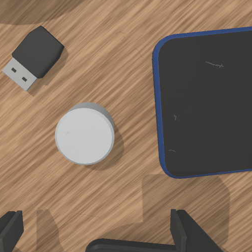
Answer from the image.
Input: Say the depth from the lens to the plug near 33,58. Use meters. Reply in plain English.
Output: Along the camera's viewing axis, the plug near 33,58 is 0.119 meters out.
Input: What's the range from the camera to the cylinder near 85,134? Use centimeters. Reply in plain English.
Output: In camera coordinates, the cylinder near 85,134 has a depth of 11.5 centimeters.
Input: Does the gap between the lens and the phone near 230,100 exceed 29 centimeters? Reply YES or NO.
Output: NO
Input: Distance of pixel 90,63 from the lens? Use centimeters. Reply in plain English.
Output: In this image, the depth of pixel 90,63 is roughly 12.9 centimeters.
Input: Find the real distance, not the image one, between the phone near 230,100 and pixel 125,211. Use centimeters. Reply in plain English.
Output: The distance separating the phone near 230,100 and pixel 125,211 is roughly 8.3 centimeters.
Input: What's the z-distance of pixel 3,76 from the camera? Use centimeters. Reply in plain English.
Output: From the viewpoint of this photo, pixel 3,76 is 12.8 centimeters away.
